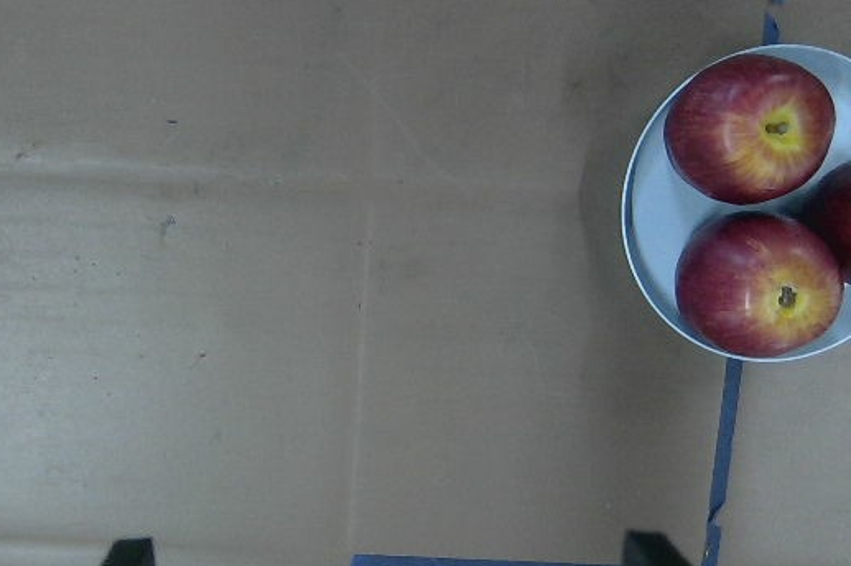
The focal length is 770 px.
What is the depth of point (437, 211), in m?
0.46
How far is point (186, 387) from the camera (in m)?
0.47
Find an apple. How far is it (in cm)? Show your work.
Pixel: (749, 122)
Opposite edges: (681, 94), (821, 164)
Apparent span = √((821 - 681)² + (164 - 94)²) = 157 px
Real span ≈ 7.8 cm
Distance from the camera = focal length × real span / apparent span = 770 × 7.8 / 157 = 38.3 cm
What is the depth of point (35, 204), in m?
0.46
